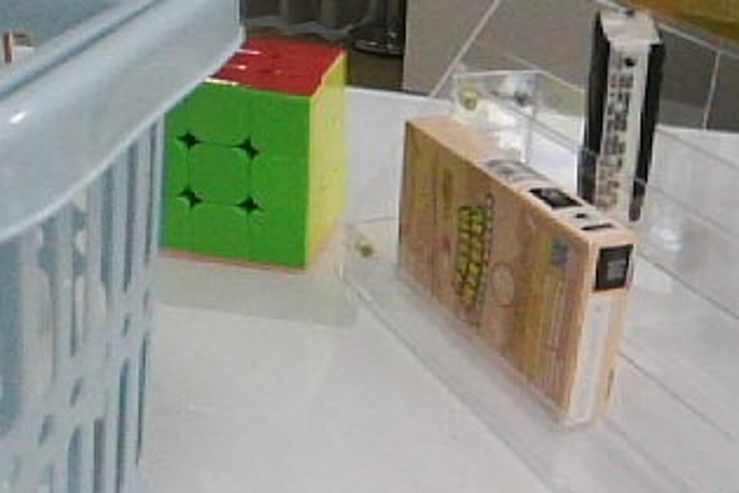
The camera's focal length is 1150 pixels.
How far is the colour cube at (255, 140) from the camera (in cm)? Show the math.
Real span ≈ 11.6 cm
Edge pixels: (251, 262), (260, 39)
Apparent span = sqrt((260 - 251)^2 + (262 - 39)^2) = 223 px
Depth = focal length * real span / apparent span = 1150 * 11.6 / 223 = 59.8 cm
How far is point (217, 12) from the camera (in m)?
0.293
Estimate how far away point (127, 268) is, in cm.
31.8
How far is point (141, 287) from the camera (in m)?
0.334
